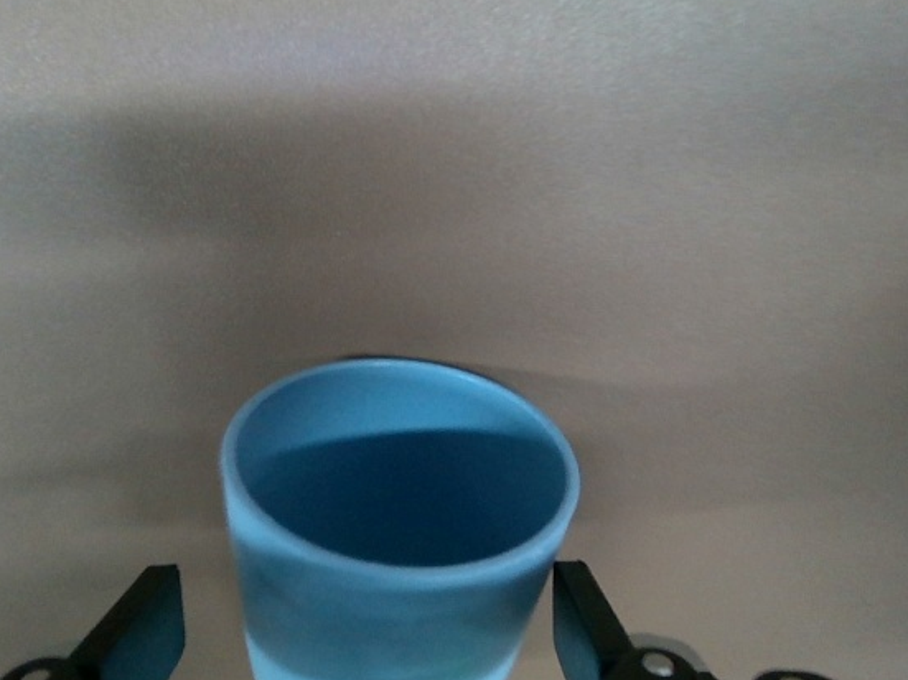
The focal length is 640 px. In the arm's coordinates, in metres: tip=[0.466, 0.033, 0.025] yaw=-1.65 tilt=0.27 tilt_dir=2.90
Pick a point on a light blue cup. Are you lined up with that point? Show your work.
Light blue cup: pixel (401, 494)
Where the gripper would land: (369, 576)
Gap right in the image ≈ 0.007 m
Gap up in the image ≈ 0.006 m
Image right, in the arm's axes = (cos(yaw), sin(yaw)) = (cos(-1.65), sin(-1.65)) = (-0.079, -0.997)
Image up, in the arm's axes = (-sin(yaw), cos(yaw)) = (0.997, -0.079)
Move = gap right · image right + gap up · image up = 0.007 · (-0.079, -0.997) + 0.006 · (0.997, -0.079) = (0.005, -0.007) m
Goal = tip + move = (0.466, 0.033) + (0.005, -0.007) = (0.471, 0.026) m
Length of the move = √(0.005² + (-0.007)²) = 0.009 m
Lined up (within 0.02 m)? 0.009 < 0.02, so yes
